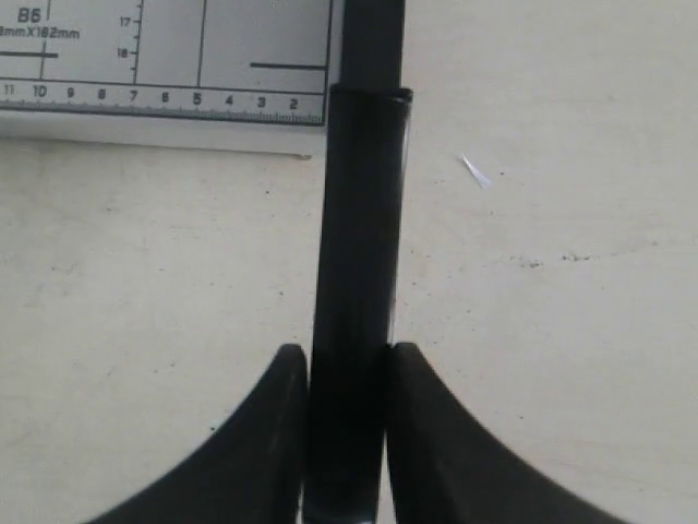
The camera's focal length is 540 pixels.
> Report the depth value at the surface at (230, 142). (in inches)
7.5 inches
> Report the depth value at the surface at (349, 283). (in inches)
4.1 inches
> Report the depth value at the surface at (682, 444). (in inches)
7.4 inches
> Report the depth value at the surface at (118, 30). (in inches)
6.9 inches
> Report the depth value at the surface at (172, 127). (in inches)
6.9 inches
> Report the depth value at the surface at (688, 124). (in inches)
7.7 inches
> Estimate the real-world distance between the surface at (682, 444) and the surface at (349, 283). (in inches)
6.1 inches
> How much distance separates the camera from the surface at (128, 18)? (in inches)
6.9 inches
